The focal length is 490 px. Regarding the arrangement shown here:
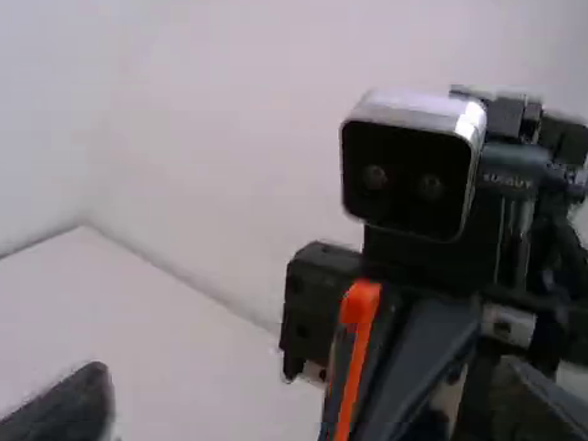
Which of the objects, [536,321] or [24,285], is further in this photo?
[24,285]

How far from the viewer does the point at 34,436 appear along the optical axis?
0.223ft

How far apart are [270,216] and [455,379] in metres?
0.807

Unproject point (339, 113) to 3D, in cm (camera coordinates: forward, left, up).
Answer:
(89.0, -8.5, 19.7)

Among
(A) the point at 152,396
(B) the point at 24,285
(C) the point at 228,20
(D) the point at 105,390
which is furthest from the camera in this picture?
(C) the point at 228,20

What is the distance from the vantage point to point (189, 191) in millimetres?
973

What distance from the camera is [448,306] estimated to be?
162 mm

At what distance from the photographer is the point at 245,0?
87.4 centimetres

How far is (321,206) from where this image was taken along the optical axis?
933mm

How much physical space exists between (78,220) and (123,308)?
0.276 m

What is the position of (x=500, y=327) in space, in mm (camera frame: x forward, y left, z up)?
(174, -74, -39)

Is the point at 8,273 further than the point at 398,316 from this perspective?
Yes

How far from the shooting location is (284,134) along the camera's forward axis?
0.916 meters

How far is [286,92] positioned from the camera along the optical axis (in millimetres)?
898

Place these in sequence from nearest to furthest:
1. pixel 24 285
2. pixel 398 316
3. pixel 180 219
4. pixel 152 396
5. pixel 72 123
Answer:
pixel 398 316 → pixel 152 396 → pixel 24 285 → pixel 72 123 → pixel 180 219

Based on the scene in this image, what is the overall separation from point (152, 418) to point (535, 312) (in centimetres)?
59.9

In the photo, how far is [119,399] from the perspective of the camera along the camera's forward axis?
25.71 inches

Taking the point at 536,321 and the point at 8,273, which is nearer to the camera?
the point at 536,321

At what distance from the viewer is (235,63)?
2.959ft

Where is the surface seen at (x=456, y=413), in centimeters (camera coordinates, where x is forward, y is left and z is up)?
(16.3, -5.5, -6.5)

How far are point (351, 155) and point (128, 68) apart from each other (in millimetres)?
844

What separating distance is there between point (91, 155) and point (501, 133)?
90.6cm
